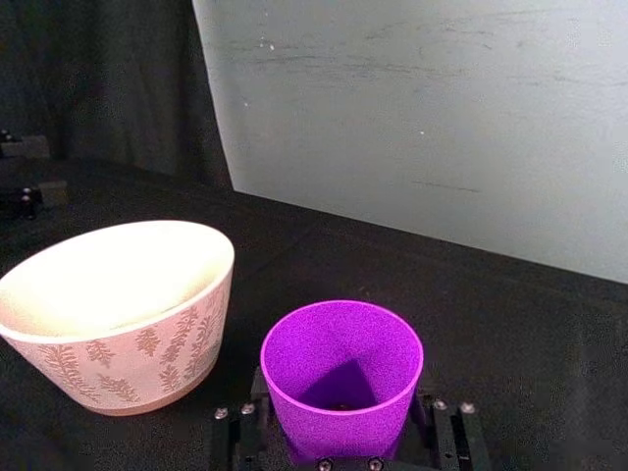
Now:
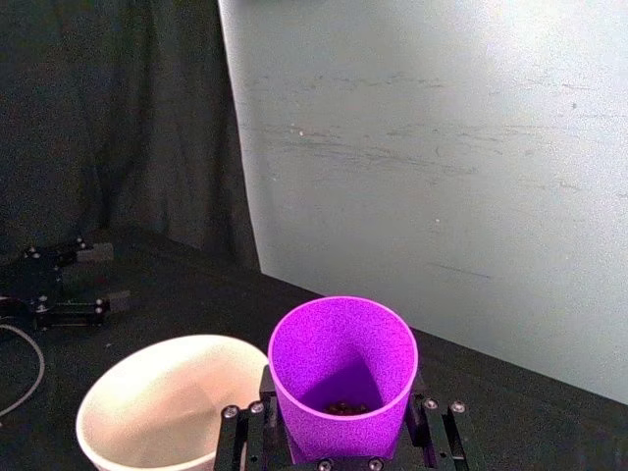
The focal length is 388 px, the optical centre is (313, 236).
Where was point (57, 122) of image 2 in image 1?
out of view
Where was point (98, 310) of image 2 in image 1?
[25, 198]
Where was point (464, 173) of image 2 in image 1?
[450, 75]
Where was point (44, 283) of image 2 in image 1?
out of view
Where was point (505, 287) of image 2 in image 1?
[493, 200]
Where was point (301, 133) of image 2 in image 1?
[272, 48]
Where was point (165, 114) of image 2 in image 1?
[117, 28]
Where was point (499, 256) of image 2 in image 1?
[487, 166]
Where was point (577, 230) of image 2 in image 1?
[570, 128]
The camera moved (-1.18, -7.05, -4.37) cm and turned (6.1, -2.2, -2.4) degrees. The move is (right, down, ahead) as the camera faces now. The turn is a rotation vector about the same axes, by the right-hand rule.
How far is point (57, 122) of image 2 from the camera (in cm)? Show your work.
Match in image 1: out of view, so can't triangulate
Depth ≈ 72.6 cm
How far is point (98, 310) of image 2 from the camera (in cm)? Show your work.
Match in image 1: (25, 198)
Lens distortion: small
With the camera's turn undone = (25, 198) rotated by (-6.1, 2.2, 2.4) degrees = (50, 229)
Disparity in y = 229 - 310 = -81 px
Pixels from centre = 229 - 236 = -7 px
Depth = (focal length × move down - pixels from centre × move ahead) / disparity = (388 × (-7.05) - (-7) × (-4.37)) / (-81) = (-2735.4 - 30.59) / (-81) = -2765.99 / (-81) = 34.1 cm
